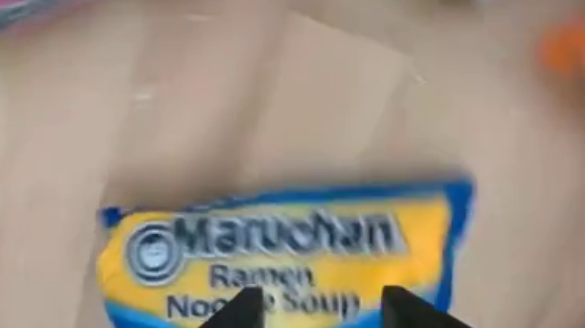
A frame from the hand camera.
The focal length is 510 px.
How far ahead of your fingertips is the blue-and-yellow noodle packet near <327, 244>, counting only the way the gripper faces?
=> ~6.6 centimeters
